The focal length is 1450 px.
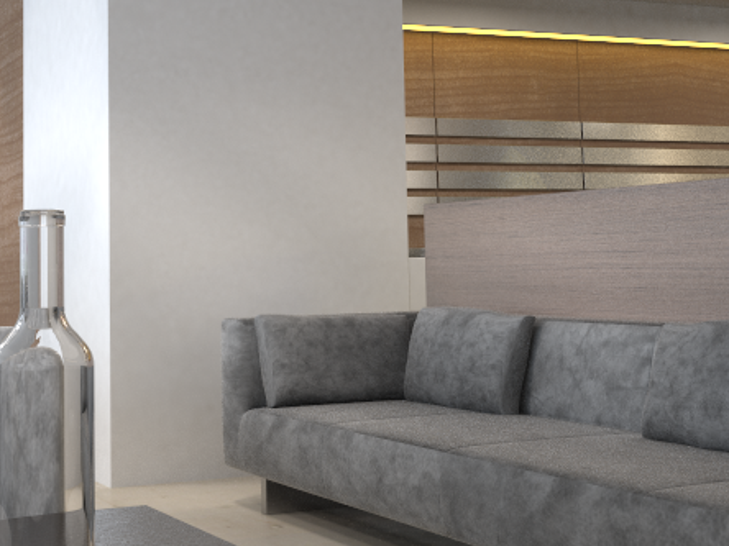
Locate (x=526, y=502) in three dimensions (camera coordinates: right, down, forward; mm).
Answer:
(356, 504, 3287)

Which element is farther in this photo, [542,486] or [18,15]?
[18,15]

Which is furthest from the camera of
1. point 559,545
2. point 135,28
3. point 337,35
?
point 337,35

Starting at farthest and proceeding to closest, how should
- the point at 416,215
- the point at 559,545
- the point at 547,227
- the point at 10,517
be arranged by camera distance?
the point at 416,215 → the point at 547,227 → the point at 559,545 → the point at 10,517

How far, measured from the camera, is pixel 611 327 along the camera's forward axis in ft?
13.5

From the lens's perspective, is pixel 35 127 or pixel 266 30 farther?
pixel 35 127

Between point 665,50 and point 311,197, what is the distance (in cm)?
322

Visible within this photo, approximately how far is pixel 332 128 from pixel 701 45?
327 cm

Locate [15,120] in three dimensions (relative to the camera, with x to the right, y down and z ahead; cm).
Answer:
(-161, -70, 663)

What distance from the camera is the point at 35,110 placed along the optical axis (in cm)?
628

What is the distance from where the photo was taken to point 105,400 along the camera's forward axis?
538 centimetres

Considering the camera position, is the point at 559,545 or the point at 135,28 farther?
the point at 135,28

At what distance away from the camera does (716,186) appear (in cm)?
392

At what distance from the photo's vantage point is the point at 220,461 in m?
5.53

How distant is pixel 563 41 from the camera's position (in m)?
7.81

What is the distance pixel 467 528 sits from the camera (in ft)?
11.6

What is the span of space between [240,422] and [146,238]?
94 centimetres

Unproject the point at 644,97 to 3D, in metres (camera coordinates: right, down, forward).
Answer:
(1.55, -0.98, 8.05)

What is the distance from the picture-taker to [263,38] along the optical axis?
18.4 ft

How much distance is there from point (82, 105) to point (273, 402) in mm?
1630

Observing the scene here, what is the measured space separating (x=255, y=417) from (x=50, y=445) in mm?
3998

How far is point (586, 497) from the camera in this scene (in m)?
3.09

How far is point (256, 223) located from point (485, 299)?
1.07m
